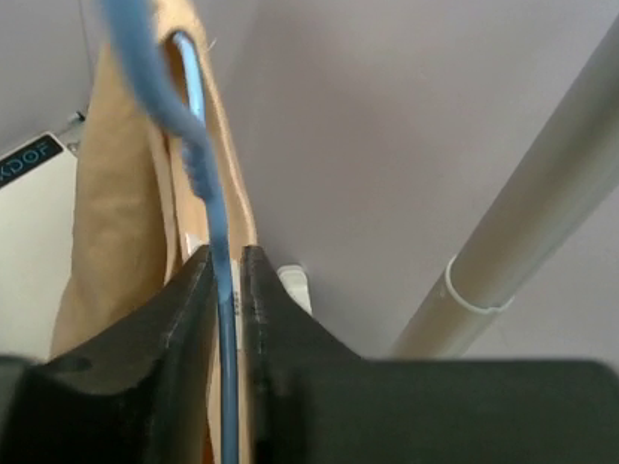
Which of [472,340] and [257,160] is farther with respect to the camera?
[257,160]

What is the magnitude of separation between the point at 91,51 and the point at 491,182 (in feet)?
1.538

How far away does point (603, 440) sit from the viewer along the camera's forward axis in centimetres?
3.5

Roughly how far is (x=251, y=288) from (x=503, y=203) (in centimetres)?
7.4

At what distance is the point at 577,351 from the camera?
40.0 cm

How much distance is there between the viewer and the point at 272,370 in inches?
2.96

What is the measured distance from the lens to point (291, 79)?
17.06 inches

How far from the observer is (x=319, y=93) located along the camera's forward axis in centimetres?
42.0

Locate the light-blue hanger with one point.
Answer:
(149, 69)

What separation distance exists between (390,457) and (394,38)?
1.136 ft

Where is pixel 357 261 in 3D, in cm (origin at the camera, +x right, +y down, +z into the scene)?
(4.0, 2.5, 50.9)

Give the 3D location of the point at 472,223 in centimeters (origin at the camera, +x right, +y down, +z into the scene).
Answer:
(10.6, -0.7, 39.7)

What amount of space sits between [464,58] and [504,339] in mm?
213

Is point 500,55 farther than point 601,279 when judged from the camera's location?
No

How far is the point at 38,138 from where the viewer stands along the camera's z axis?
64.4 cm

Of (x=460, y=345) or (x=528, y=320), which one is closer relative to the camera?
(x=460, y=345)

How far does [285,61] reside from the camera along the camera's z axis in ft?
1.394

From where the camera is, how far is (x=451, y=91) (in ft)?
1.137
